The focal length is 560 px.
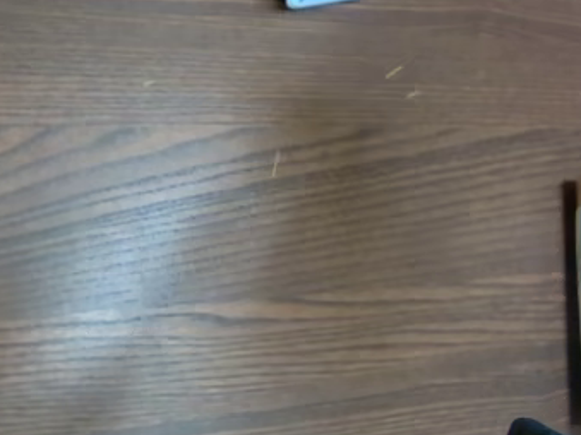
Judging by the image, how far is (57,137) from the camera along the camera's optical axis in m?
0.34

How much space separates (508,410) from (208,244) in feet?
0.86

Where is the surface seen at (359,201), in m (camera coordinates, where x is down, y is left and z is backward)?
(-0.011, -0.047, -0.419)

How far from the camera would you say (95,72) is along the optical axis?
13.99 inches

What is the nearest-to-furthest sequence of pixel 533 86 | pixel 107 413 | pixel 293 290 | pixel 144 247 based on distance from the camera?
pixel 107 413
pixel 144 247
pixel 293 290
pixel 533 86

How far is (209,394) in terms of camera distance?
34.6 centimetres

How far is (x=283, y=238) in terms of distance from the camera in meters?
0.39

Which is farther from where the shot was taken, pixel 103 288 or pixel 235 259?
pixel 235 259

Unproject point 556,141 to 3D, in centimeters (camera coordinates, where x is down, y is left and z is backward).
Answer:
(-6.2, -21.7, -50.9)

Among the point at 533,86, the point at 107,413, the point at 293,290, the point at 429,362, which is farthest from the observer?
the point at 533,86

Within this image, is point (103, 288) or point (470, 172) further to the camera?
point (470, 172)

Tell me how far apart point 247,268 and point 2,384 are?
0.17m

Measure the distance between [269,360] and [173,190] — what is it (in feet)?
0.42

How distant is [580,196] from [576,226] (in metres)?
0.03

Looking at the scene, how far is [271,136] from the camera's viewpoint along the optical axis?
0.40 meters

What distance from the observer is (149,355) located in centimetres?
33.5

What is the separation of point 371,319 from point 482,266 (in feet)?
0.35

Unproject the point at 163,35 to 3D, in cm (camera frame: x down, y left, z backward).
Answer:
(-12.5, 8.8, -38.1)

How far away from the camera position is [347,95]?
432 millimetres

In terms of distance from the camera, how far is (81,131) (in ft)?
1.13

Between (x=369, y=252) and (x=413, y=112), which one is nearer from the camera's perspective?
(x=369, y=252)

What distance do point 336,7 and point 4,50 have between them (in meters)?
0.24

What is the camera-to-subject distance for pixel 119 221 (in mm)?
343
